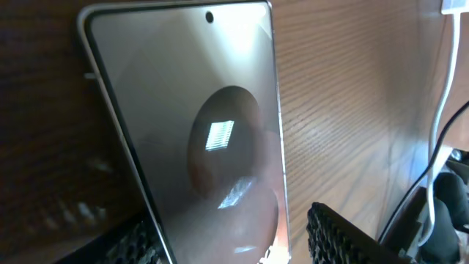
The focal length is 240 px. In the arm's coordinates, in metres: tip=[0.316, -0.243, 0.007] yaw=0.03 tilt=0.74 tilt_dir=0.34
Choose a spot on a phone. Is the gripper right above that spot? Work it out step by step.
Phone: at (181, 55)
Where the gripper would land: (220, 207)
Error right in the image: about -0.013 m
Error up in the image: about 0.061 m
Image right, in the arm's axes = (cos(yaw), sin(yaw)) = (cos(0.03), sin(0.03)) = (1.000, 0.030)
Image up, in the arm's axes = (-sin(yaw), cos(yaw)) = (-0.030, 1.000)
Move = error right * image right + error up * image up = -0.013 * (1.000, 0.030) + 0.061 * (-0.030, 1.000) = (-0.015, 0.061) m
New position = tip + move = (0.316, -0.243) + (-0.015, 0.061) = (0.301, -0.182) m
Distance to move = sqrt((-0.015)^2 + 0.061^2) = 0.063 m
Lined up (within 0.02 m)? 0.063 >= 0.02, so no
